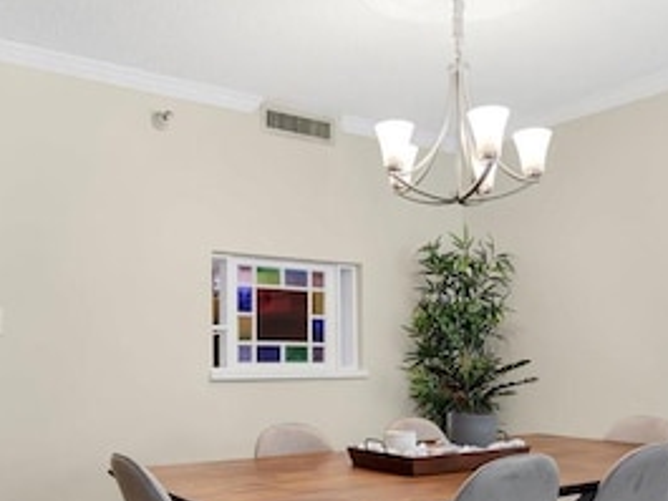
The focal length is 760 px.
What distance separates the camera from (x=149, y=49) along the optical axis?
3.40m

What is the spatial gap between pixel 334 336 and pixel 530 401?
1.19 meters

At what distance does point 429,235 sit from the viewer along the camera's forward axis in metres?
4.68

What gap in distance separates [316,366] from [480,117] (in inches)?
84.8

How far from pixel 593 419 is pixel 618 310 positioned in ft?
1.91

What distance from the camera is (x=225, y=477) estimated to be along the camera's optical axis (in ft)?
7.24

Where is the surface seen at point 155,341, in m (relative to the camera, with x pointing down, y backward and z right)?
(0.44, -3.54, -0.86)

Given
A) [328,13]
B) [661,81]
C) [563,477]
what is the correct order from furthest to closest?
[661,81], [328,13], [563,477]

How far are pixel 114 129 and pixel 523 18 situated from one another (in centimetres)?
184

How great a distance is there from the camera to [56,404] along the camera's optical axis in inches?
127

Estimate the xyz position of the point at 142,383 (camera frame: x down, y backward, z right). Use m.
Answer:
(0.64, -3.48, -0.91)

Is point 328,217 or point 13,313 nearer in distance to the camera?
point 13,313

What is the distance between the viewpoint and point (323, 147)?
169 inches

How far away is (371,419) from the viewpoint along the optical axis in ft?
14.1

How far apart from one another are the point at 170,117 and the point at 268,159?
0.58 meters

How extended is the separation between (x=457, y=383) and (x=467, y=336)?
1.25 feet

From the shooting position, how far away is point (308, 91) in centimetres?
400

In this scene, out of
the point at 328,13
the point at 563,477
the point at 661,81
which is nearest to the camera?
the point at 563,477

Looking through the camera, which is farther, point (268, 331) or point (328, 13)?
point (268, 331)

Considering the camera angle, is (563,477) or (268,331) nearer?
(563,477)

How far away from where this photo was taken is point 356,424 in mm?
4219

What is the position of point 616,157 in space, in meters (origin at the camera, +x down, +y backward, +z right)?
(-0.45, -4.04, 1.43)

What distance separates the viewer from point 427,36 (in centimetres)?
335
